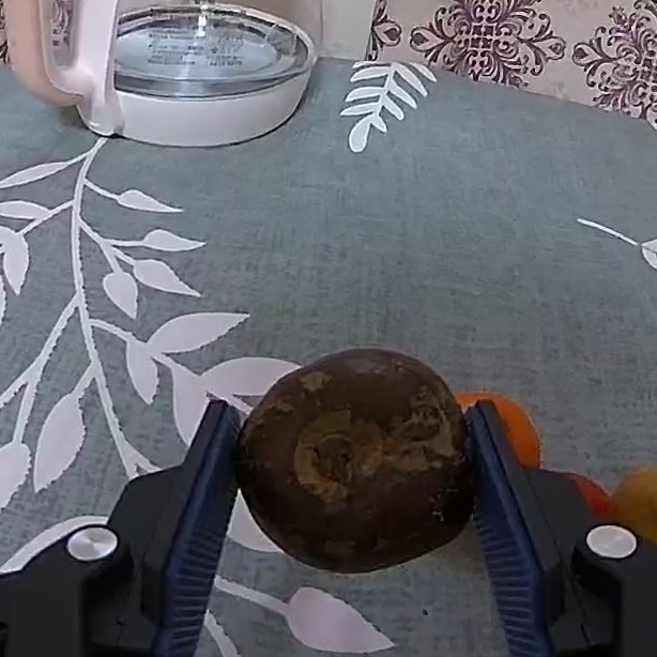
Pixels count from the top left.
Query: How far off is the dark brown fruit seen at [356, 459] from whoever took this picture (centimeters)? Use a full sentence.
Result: The z-distance from the camera to the dark brown fruit seen at [356, 459] is 10.5 cm.
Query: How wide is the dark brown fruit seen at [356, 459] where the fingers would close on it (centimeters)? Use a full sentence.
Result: The breadth of the dark brown fruit seen at [356, 459] is about 4.0 cm.
